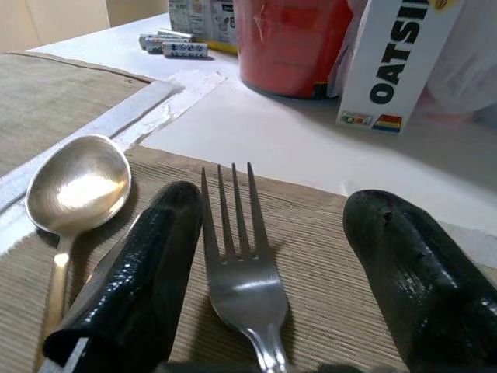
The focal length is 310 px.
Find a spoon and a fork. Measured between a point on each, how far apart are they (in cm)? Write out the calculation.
Spoon: pixel (78, 183), depth ~ 14.2 cm
Fork: pixel (241, 271), depth ~ 11.4 cm
Gap in the image plane ~ 8.1 cm
Depth gap = 14.2 - 11.4 = 2.8 cm
Straight-line distance = sqrt(gap in the image plane**2 + depth gap**2) = sqrt(8.1**2 + 2.8**2) = 8.6 cm
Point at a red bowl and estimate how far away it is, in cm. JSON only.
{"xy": [291, 43], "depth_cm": 22.1}
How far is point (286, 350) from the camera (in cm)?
9.4
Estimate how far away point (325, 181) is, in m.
0.164
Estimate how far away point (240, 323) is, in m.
0.098
